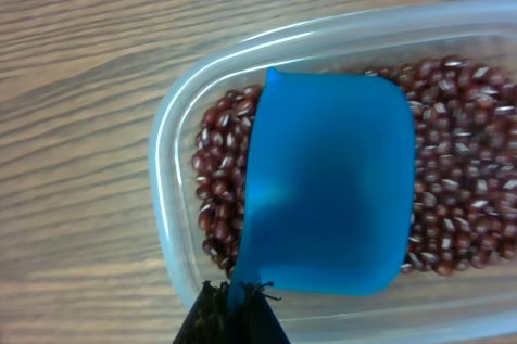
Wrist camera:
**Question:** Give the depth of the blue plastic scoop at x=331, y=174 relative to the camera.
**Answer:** Looks like 123 millimeters.

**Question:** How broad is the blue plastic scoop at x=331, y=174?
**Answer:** roughly 60 millimeters

